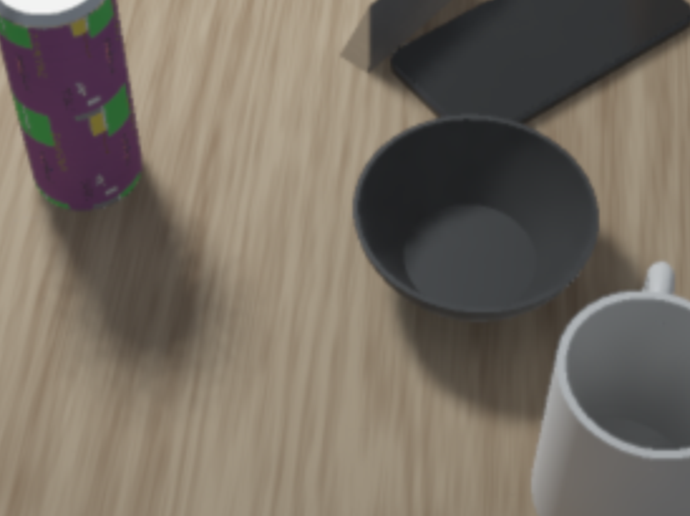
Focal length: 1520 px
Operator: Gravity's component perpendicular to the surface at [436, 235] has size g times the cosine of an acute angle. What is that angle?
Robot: Roughly 0 degrees.
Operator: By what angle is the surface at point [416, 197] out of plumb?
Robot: Roughly 38 degrees.
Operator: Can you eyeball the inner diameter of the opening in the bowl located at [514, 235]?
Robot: Roughly 10.4 centimetres.
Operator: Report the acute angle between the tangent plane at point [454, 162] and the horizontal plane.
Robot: Roughly 57 degrees.
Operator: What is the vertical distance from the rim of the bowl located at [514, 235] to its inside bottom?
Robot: Roughly 3.7 centimetres.
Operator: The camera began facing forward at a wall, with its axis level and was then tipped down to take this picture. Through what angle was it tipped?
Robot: Roughly 55 degrees.
